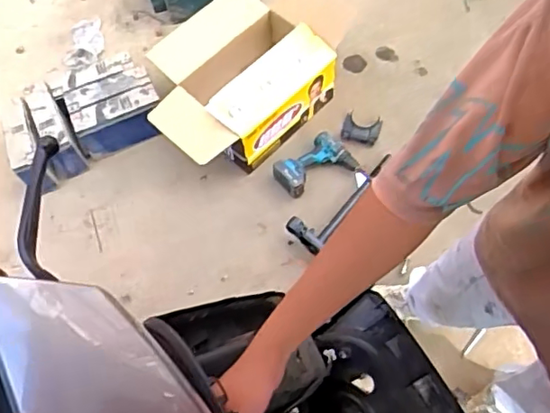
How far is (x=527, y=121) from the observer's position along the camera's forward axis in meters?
0.48

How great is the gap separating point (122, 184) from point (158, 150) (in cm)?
16.0

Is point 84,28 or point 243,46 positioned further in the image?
point 84,28

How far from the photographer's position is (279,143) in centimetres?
182.8

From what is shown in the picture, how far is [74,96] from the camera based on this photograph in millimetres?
1844

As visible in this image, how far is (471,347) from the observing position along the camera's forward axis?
1.51 meters

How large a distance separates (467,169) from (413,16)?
1.71 m

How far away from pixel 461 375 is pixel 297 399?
887mm

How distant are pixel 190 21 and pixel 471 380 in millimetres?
1353

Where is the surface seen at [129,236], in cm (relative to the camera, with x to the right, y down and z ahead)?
(-45.7, 9.5, 180.0)

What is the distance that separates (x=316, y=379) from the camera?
0.79 meters

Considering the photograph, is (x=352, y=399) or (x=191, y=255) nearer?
(x=352, y=399)

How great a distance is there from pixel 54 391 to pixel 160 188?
4.722 ft

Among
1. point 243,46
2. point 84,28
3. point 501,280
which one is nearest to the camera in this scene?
point 501,280

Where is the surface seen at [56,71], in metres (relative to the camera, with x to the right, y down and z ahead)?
(-0.810, -0.499, 2.124)

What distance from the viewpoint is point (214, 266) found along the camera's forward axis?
175.5 cm

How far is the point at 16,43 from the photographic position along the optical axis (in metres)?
2.26

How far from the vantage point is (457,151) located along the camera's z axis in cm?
51.0

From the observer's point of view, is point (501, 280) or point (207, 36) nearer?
point (501, 280)

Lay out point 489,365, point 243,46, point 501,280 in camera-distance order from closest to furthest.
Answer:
point 501,280 < point 489,365 < point 243,46

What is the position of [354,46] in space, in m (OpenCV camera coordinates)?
(0.276, -0.554, 1.986)

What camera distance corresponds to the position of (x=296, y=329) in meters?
0.56

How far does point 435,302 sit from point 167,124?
0.96 metres
